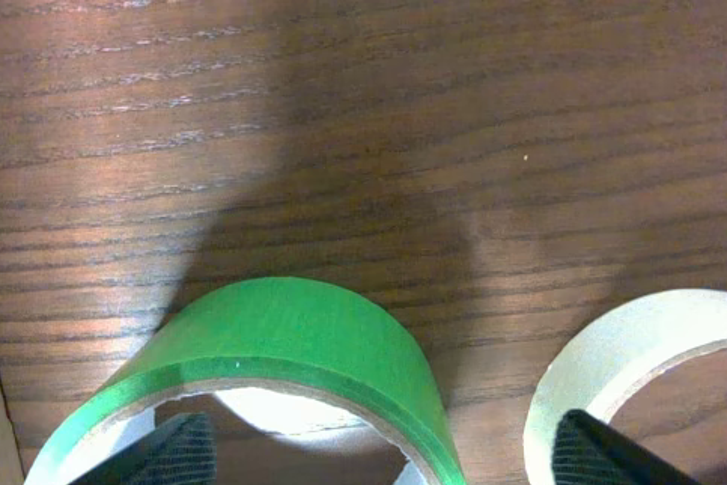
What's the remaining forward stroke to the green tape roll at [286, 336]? 0.010 meters
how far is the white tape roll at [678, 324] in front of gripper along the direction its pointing 0.036 meters
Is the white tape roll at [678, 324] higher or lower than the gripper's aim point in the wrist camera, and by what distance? up 0.006 meters
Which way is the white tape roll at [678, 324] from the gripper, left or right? right
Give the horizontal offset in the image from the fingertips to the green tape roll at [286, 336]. left 0.018 meters
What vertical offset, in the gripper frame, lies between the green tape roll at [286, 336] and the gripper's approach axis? up 0.019 meters
